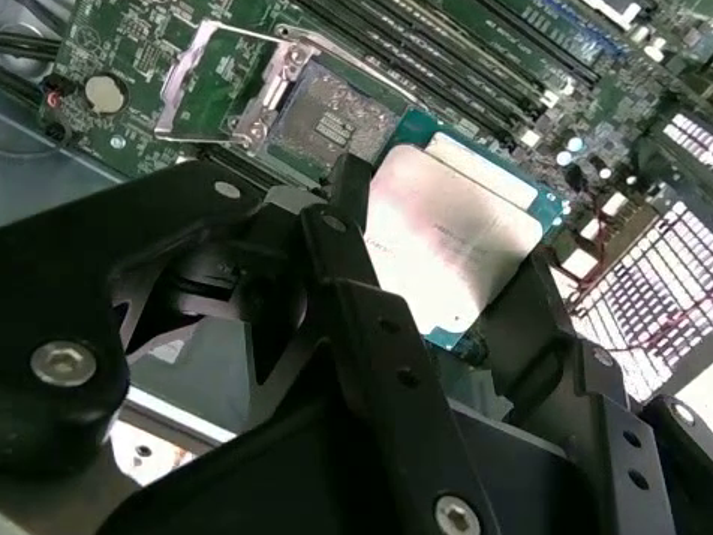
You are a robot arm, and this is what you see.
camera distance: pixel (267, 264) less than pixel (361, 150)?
yes
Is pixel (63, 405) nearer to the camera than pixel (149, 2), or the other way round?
pixel (63, 405)
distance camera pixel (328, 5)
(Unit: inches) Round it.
12 inches
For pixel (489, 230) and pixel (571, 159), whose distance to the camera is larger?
pixel (571, 159)
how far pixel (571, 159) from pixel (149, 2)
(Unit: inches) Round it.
9 inches
